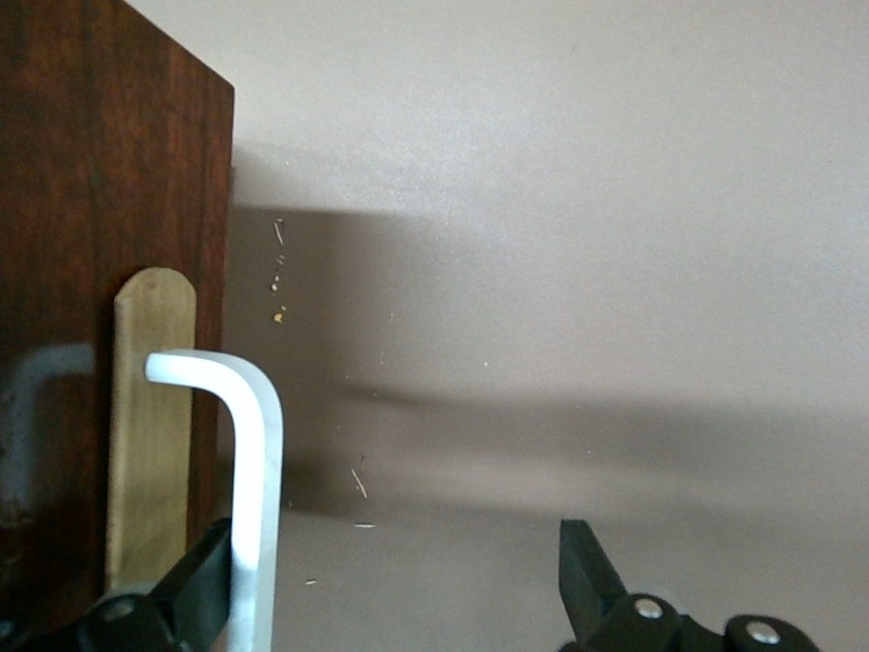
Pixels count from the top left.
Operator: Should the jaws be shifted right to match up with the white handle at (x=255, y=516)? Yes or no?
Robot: no
